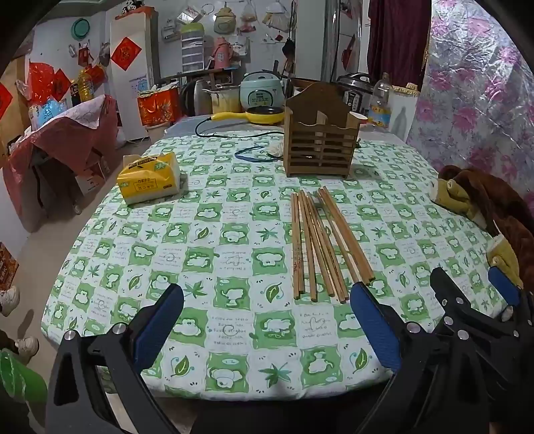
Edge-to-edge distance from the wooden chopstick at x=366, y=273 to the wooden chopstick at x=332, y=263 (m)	0.020
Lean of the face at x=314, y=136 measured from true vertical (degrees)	1
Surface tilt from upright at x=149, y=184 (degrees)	7
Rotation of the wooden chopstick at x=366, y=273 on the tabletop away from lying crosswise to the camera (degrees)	81
